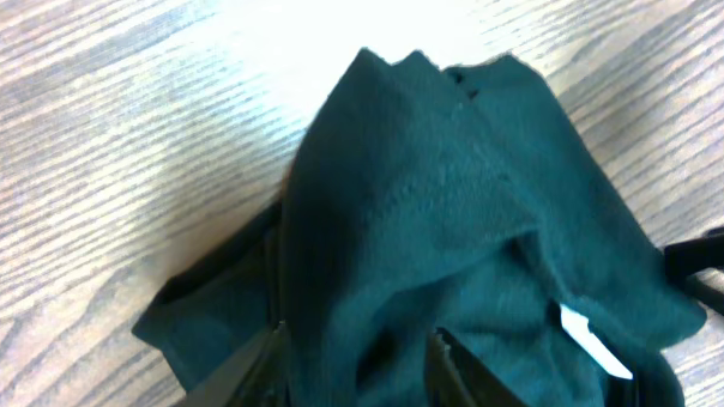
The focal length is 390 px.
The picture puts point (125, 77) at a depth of 17.0 cm.
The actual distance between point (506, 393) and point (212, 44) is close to 17.6 cm.
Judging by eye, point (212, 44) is 17.4 cm from the camera.
